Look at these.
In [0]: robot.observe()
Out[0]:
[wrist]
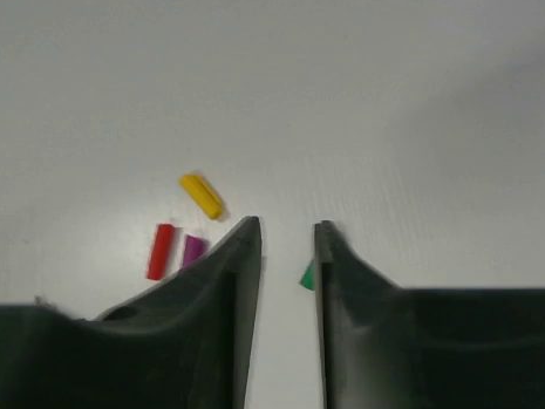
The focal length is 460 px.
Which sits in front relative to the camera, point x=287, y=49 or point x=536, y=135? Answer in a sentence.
Pretty sure it's point x=536, y=135.
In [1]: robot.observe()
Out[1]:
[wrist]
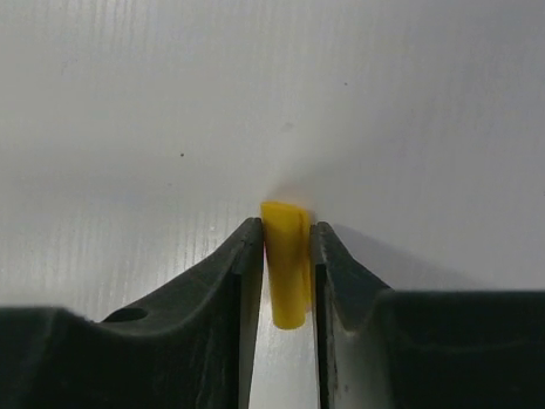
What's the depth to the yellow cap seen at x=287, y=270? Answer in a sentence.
The camera is 6.0 inches from the yellow cap seen at x=287, y=270.
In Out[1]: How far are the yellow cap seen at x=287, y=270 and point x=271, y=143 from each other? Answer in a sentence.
My estimate is 1.6 inches.
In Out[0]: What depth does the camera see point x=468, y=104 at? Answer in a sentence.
It's 11.6 inches away.
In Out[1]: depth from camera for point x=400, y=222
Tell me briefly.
Close to 5.8 inches.
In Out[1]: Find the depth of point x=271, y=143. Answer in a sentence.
Point x=271, y=143 sits about 5.9 inches away.
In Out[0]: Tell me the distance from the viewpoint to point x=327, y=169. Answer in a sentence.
It's about 12.7 inches away.
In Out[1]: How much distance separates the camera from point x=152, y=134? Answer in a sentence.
It's 6.2 inches away.
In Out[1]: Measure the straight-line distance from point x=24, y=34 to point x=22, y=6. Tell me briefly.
~0.4 inches
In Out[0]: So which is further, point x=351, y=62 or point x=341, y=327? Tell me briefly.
Probably point x=351, y=62.
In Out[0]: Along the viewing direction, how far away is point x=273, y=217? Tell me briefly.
Roughly 12.9 inches from the viewpoint.
